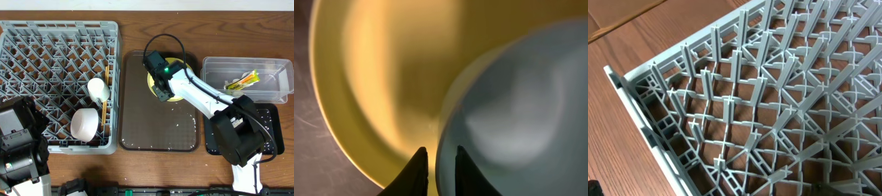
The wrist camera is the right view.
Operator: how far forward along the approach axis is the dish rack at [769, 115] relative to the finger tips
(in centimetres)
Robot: Moving straight along its axis, the tool tip reaches the level of the dish rack at [769, 115] after 25.1 centimetres.
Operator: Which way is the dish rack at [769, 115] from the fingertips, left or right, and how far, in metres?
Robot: Compared with the fingertips, the dish rack at [769, 115] sits off to the side by 0.108 metres to the right.
